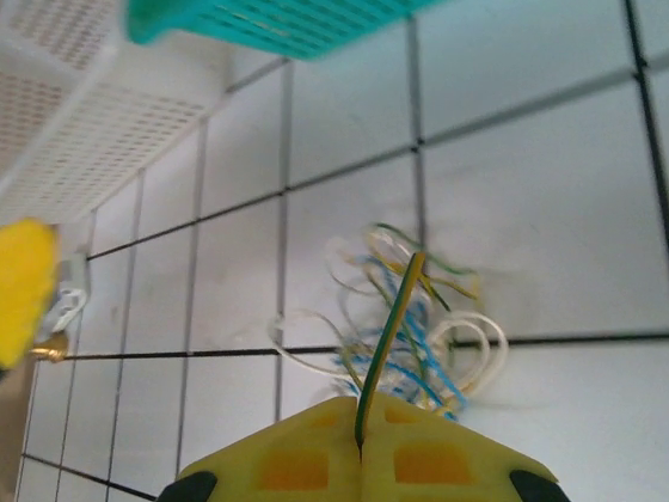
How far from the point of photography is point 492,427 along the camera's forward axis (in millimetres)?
188

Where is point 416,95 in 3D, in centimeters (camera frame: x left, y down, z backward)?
(-4.3, -8.2, -24.6)

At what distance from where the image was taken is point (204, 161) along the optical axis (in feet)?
1.234

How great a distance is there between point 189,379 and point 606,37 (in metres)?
0.315

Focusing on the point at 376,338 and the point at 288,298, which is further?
the point at 288,298

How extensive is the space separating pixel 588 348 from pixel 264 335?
18.3cm

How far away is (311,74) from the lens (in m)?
0.307

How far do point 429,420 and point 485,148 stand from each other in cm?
16.4

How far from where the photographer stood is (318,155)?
28.8cm

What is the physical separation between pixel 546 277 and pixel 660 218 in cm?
4.4

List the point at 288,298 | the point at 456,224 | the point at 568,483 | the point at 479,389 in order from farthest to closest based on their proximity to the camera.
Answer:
the point at 288,298 > the point at 456,224 > the point at 479,389 > the point at 568,483

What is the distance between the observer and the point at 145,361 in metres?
0.381

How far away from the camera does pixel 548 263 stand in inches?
7.30

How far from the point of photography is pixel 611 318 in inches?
6.58

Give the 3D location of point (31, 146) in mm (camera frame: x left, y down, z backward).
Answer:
(213, -74, -335)

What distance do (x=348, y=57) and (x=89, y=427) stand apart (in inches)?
15.07

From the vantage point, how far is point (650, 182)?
0.546 ft

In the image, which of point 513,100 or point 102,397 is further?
point 102,397

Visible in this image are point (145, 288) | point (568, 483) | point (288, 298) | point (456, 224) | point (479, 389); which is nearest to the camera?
point (568, 483)

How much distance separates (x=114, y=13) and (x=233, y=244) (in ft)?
0.504

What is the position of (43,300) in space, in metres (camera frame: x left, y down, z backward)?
(0.128, 0.022, -0.209)

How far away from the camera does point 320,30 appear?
0.850 feet
